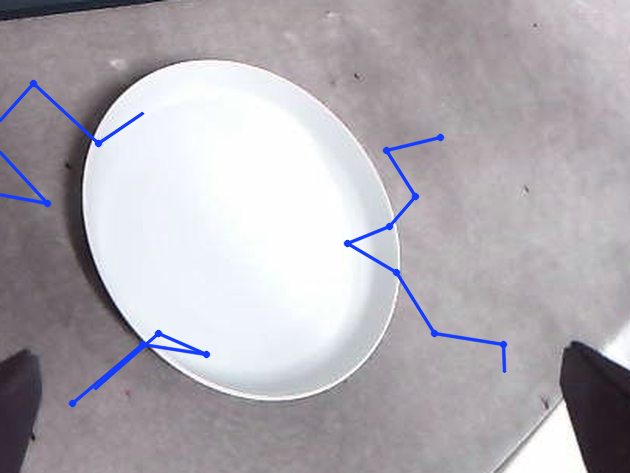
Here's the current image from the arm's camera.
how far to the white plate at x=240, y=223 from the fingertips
10 inches

